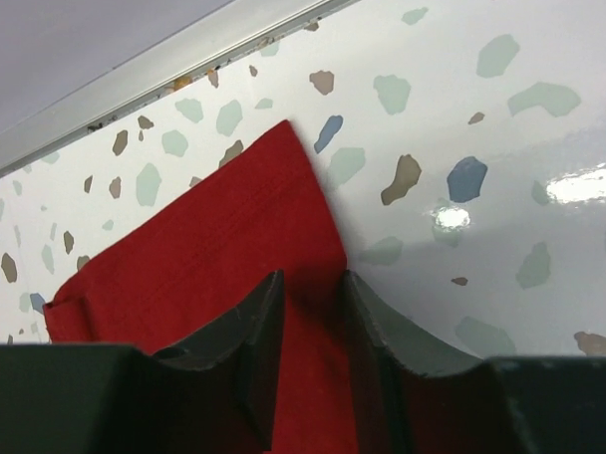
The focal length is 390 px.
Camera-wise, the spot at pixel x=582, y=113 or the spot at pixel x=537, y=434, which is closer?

The spot at pixel x=537, y=434.

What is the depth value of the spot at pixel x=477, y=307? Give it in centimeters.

13.3 cm.

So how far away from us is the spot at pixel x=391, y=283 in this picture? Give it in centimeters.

14.5 cm.

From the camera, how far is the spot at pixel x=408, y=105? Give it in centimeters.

13.9 cm.

